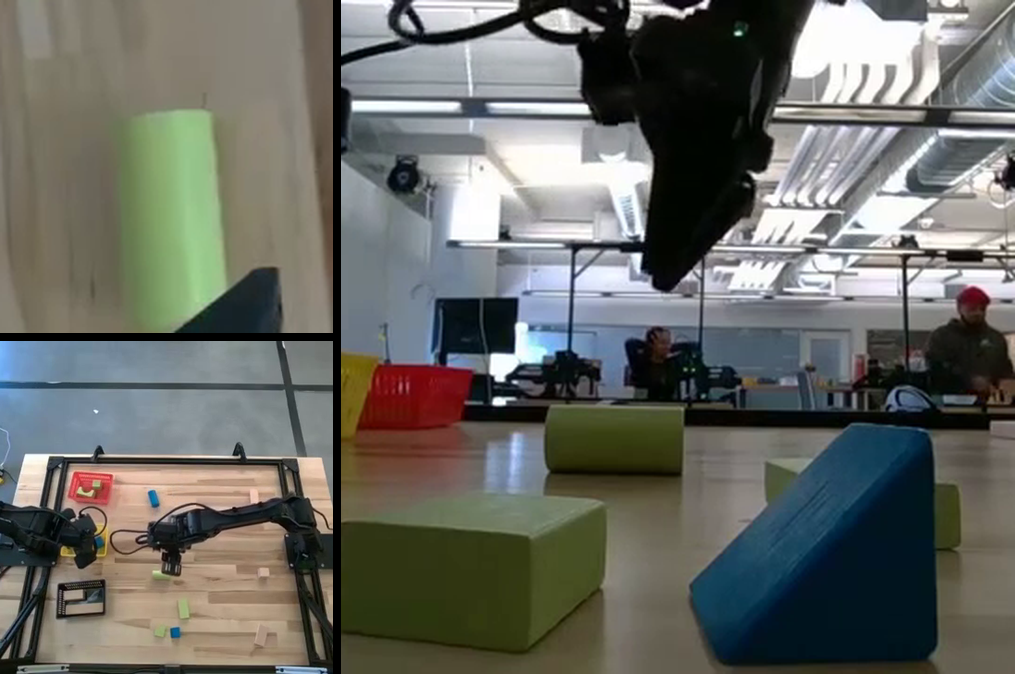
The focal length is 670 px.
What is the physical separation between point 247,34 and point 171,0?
26 millimetres

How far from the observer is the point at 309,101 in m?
0.203

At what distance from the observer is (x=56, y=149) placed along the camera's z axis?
22.4 cm

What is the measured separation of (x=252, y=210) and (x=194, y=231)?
0.092 ft

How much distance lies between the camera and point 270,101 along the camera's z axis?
8.11 inches

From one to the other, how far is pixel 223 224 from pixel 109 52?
0.212 ft

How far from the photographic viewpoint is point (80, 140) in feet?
0.728

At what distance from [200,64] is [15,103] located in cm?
6.0

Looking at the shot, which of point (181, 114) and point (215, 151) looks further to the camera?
point (215, 151)

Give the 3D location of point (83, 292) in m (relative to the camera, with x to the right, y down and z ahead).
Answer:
(-0.025, 0.040, 0.221)

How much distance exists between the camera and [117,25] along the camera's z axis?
0.219 meters

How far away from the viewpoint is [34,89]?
0.742 feet

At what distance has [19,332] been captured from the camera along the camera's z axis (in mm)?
226

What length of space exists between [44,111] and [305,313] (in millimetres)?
104

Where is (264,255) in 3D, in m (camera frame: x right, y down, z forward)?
(0.031, 0.028, 0.206)

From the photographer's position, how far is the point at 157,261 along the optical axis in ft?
0.615

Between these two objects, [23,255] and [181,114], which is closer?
[181,114]

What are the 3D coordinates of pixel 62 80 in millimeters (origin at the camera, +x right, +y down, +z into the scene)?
(-31, -27, 224)

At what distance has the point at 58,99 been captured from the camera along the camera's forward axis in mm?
224

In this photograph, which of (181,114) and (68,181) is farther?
(68,181)

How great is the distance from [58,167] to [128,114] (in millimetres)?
28
